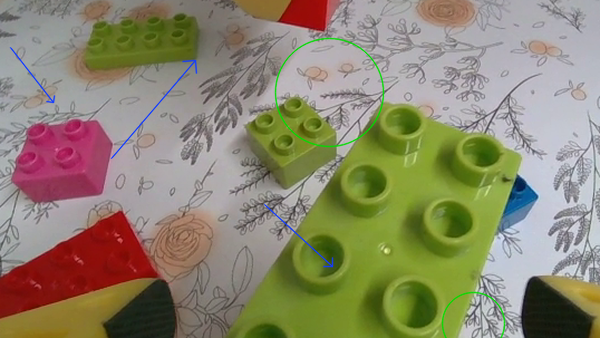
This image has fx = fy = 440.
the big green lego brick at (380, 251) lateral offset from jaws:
Right: 8 mm.
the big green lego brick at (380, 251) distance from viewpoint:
101 mm.
